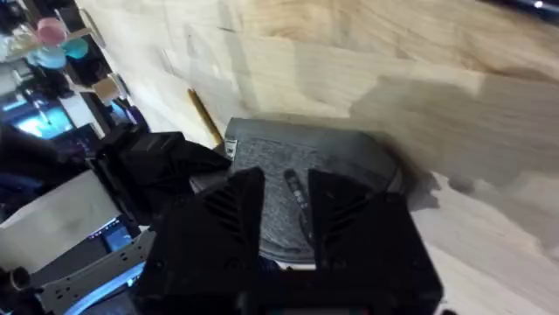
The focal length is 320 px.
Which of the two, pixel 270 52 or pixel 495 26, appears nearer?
pixel 495 26

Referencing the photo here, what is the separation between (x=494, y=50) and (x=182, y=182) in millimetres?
285

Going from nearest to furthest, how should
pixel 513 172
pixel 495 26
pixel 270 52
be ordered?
pixel 495 26
pixel 513 172
pixel 270 52

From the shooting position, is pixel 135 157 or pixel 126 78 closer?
pixel 135 157

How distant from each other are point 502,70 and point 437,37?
3.2 centimetres

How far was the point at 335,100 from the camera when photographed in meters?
0.230

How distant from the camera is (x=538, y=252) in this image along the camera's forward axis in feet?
0.548

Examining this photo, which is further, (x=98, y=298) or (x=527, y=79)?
(x=98, y=298)

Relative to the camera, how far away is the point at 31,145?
0.311 m

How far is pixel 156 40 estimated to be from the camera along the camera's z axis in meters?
0.480

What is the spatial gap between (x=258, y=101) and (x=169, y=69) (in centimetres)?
25.1

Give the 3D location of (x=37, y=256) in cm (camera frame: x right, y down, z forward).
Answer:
(-22.4, 9.4, 29.0)

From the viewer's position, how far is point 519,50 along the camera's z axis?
0.417 ft

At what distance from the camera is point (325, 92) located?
0.235m

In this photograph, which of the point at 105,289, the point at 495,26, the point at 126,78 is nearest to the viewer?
the point at 495,26

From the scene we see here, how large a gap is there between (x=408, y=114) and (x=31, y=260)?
0.338 metres

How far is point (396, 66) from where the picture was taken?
0.577 ft

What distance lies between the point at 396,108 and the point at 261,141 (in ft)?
0.376

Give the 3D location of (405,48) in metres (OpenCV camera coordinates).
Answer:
(0.064, -0.054, 0.166)

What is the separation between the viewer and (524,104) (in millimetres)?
136

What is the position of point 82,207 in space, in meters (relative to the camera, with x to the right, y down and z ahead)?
(-0.197, 0.054, 0.312)

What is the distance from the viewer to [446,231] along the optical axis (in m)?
0.212

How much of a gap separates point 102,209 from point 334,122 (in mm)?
253
